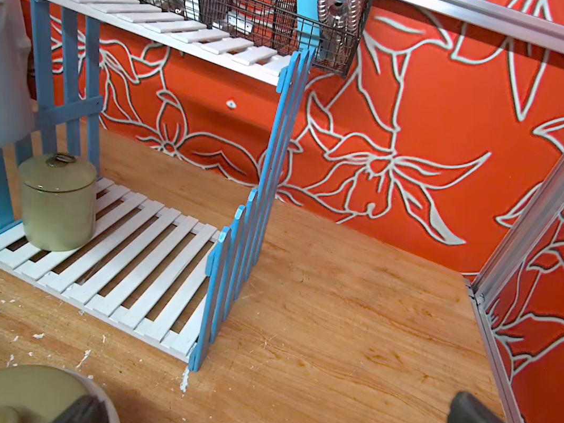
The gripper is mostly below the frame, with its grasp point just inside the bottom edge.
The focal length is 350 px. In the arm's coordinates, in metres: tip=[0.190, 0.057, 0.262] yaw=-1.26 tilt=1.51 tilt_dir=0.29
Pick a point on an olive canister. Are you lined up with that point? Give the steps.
Olive canister: pixel (59, 202)
Spot straight below the gripper: below the image
Offset right in the image ≈ -0.207 m
Offset up in the image ≈ 0.290 m
Image right, in the arm's axes = (cos(yaw), sin(yaw)) = (cos(-1.26), sin(-1.26)) = (0.306, -0.952)
Image up, in the arm's axes = (-sin(yaw), cos(yaw)) = (0.952, 0.306)
Move = offset right × image right + offset up × image up = -0.207 × (0.306, -0.952) + 0.290 × (0.952, 0.306) = (0.213, 0.286) m
Target = tip + move = (0.190, 0.057) + (0.213, 0.286) = (0.403, 0.343) m
Distance to move = √(0.213² + 0.286²) = 0.357 m
Lined up (within 0.02 m)? 0.357 ≥ 0.02, so no
